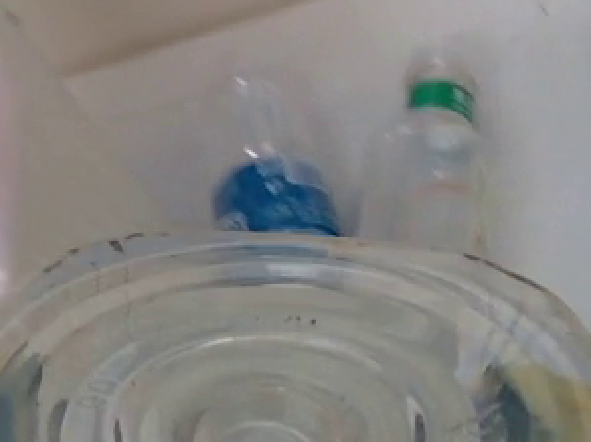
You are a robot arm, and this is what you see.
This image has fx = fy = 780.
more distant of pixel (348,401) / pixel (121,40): pixel (121,40)
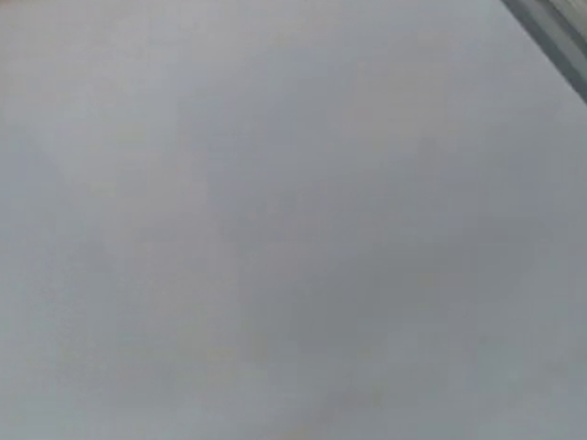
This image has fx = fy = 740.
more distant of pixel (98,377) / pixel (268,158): pixel (268,158)
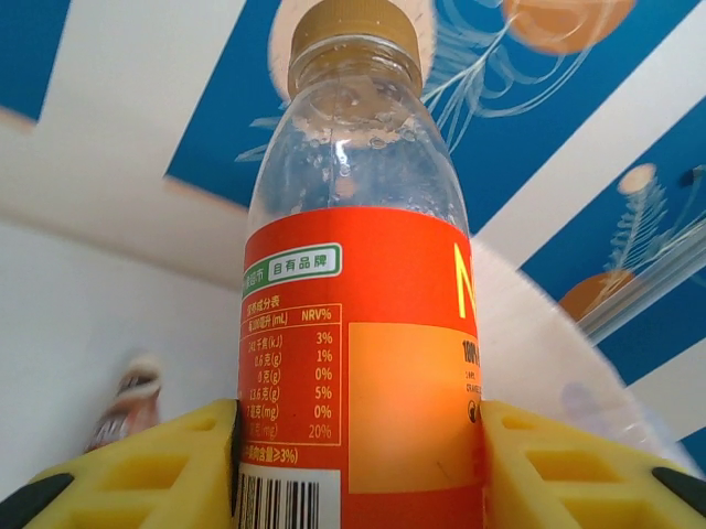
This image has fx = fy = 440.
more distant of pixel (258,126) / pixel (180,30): pixel (258,126)
